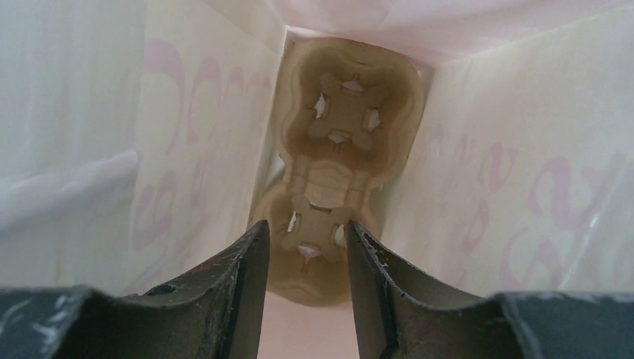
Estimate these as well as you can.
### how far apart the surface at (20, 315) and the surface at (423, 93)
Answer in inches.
9.6 in.

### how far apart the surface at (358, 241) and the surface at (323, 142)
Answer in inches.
6.6 in.

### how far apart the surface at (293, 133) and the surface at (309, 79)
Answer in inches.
1.7 in.

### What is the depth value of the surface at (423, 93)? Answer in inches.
9.3 in.

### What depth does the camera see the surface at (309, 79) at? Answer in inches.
9.8 in.

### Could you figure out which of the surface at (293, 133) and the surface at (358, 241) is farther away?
The surface at (293, 133).

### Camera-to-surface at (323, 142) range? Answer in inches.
10.8 in.

